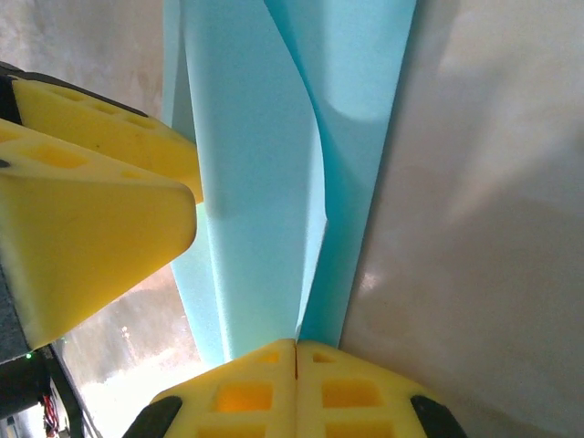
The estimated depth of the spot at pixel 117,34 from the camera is 15.3 centimetres.
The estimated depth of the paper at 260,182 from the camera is 9.5 centimetres.
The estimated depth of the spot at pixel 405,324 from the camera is 7.7 centimetres.
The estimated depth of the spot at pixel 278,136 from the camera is 8.9 centimetres.
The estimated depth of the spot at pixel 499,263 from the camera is 6.2 centimetres.
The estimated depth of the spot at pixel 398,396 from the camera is 6.4 centimetres.
